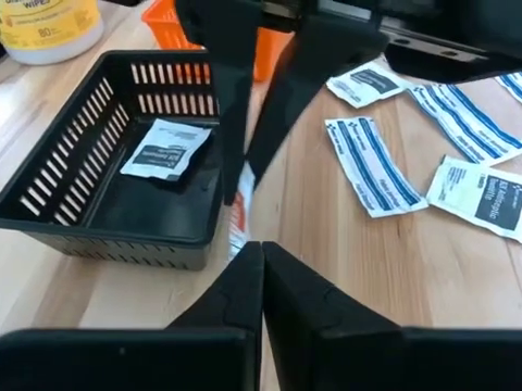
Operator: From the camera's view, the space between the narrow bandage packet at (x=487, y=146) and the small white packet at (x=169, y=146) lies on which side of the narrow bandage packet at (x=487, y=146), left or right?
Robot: left
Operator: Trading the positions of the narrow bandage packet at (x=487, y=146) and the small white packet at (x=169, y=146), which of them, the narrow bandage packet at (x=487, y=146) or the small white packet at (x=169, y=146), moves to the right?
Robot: the small white packet
